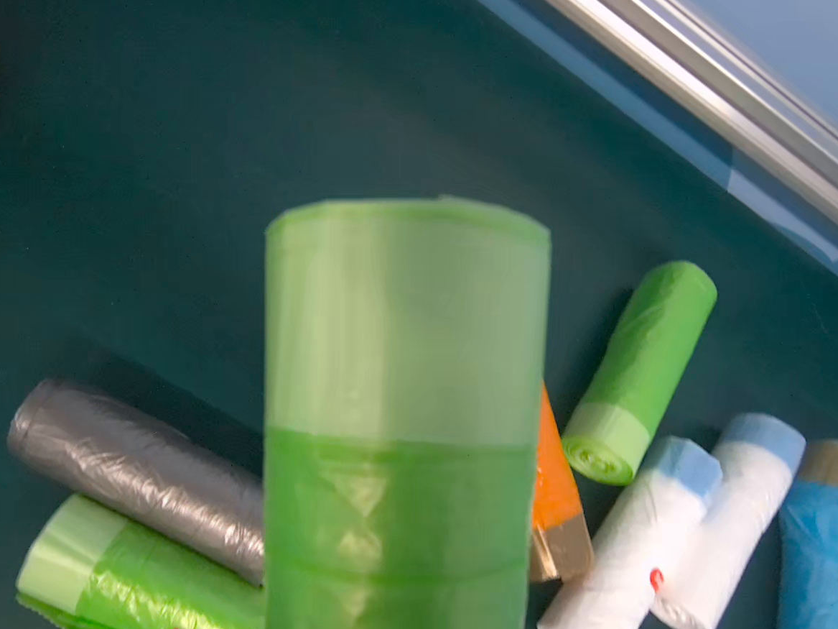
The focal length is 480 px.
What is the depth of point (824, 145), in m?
0.328
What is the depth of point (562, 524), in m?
0.260
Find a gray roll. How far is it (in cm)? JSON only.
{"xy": [82, 438], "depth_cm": 21.0}
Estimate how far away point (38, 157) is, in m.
0.263
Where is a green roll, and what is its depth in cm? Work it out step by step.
Position in the image: (623, 405)
Opposite edges: (587, 476), (692, 264)
Apparent size = sqrt((692 - 587)**2 + (476 - 264)**2) = 237 px
True size ~ 15.0 cm
Depth = focal length * true size / apparent size = 480 * 15.0 / 237 = 30.4 cm
